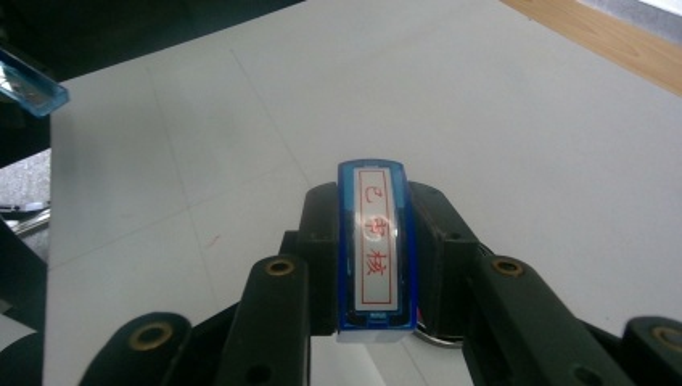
Prompt: What's the distance to the spot at (214, 171) from the camera position? A rough figure will do. Write numbers in words.
Response: two hundred ninety-four millimetres

Prompt: Camera-to-spot at (634, 123) range? A rough figure will do. Write numbers in words.
Response: two hundred seventy-five millimetres

Prompt: Which is at a greater distance from the camera, the spot at (26, 177) or the spot at (398, 237)?
Response: the spot at (26, 177)

Prompt: Which one's nearer, the spot at (507, 68) or the spot at (507, 336)?
Response: the spot at (507, 336)

Prompt: Please tell me the depth of the spot at (42, 193) as seen from the camera. A rough figure will do. Write numbers in words.
Response: one thousand two hundred twenty-six millimetres

